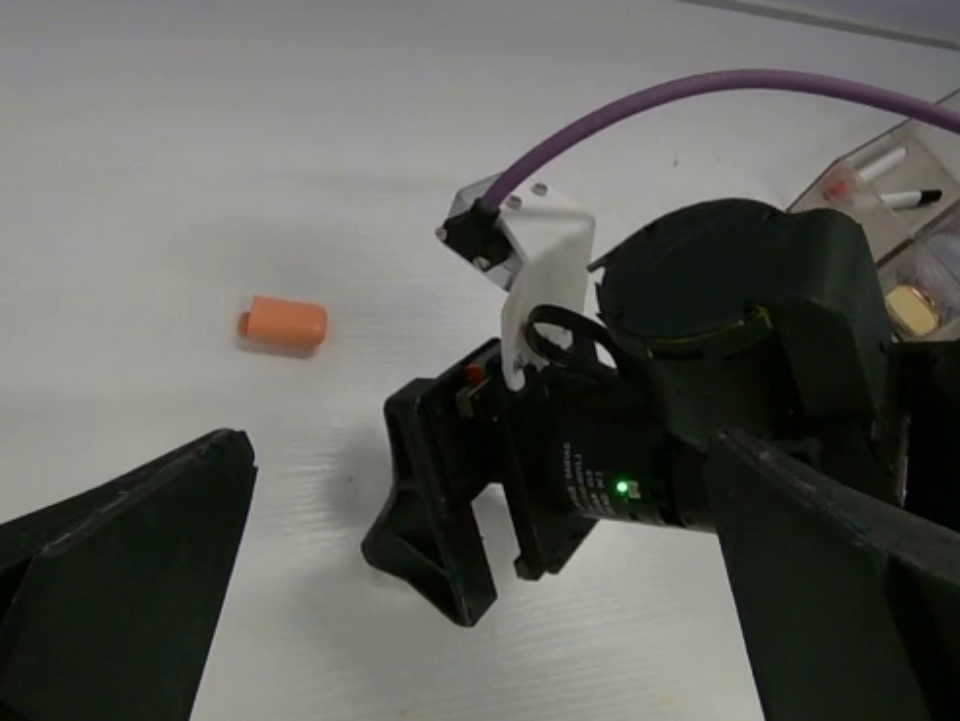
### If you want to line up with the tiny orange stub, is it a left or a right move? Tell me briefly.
Left, judging by the image.

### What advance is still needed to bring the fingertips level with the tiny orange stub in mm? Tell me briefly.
Roughly 184 millimetres.

